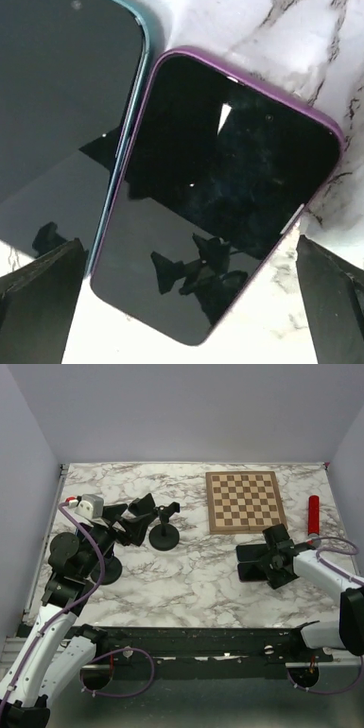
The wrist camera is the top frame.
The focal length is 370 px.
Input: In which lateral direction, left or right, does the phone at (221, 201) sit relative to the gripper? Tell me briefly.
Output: Looks like right.
